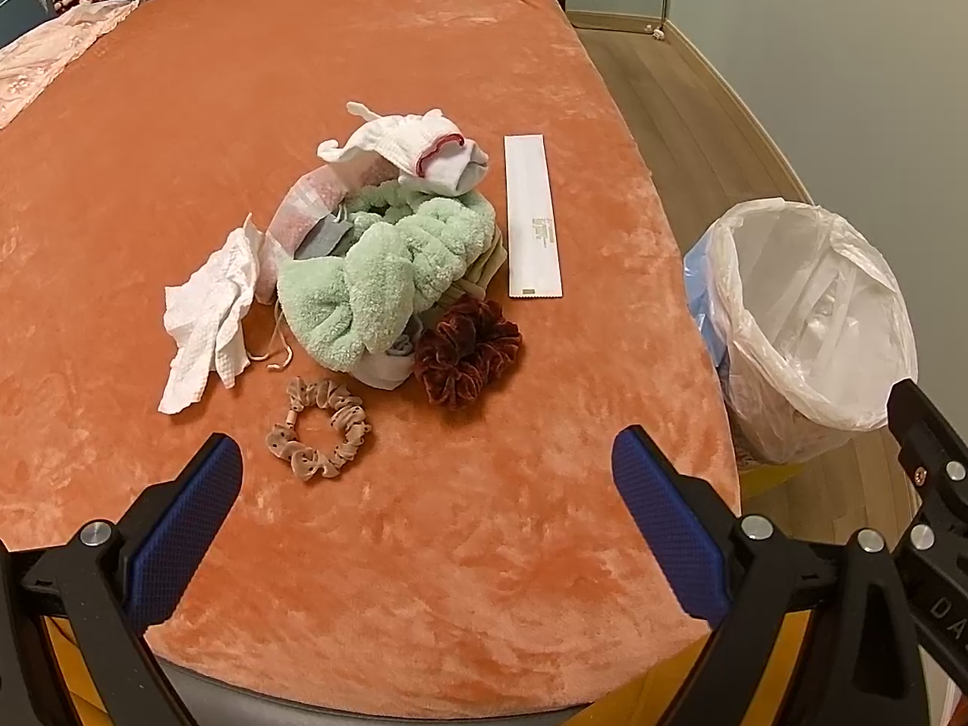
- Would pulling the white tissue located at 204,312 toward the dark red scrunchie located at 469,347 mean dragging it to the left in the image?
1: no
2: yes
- 1
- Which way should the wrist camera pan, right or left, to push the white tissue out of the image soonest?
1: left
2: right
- 2
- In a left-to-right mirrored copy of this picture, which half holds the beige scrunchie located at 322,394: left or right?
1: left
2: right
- 2
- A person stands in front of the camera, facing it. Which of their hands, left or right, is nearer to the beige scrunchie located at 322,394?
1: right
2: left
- 1
